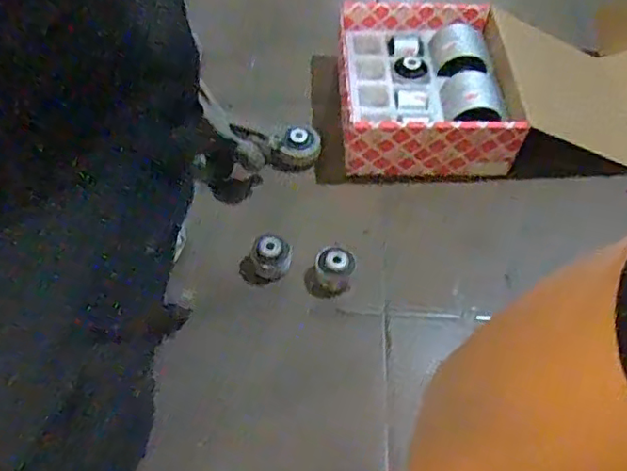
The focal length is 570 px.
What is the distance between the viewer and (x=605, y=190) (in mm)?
744

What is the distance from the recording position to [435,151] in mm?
728

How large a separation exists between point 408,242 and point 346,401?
0.280 m

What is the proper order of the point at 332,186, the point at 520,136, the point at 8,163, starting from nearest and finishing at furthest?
the point at 8,163 → the point at 520,136 → the point at 332,186

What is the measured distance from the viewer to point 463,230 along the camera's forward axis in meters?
0.803

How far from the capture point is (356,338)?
62.9 centimetres

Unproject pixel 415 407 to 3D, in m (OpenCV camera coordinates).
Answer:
(0.107, 0.180, 0.598)

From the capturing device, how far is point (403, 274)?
82.5 cm

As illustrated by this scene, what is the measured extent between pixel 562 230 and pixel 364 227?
10.65 inches

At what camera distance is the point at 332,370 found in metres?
0.625

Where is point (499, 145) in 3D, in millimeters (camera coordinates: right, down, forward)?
(232, -112, 714)

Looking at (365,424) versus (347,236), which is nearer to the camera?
(365,424)

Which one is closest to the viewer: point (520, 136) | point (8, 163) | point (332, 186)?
point (8, 163)

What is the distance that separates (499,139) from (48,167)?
0.523 metres

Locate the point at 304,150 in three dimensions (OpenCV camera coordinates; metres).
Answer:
(-0.012, -0.112, 0.751)

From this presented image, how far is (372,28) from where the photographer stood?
835 mm

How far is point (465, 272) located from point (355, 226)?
0.176 m

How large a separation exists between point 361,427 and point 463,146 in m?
0.361

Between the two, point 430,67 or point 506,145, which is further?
point 430,67

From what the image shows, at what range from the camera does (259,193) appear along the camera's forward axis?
762mm

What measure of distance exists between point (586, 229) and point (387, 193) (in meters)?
0.274

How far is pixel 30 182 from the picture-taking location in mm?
603

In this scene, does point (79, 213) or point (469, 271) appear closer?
point (79, 213)
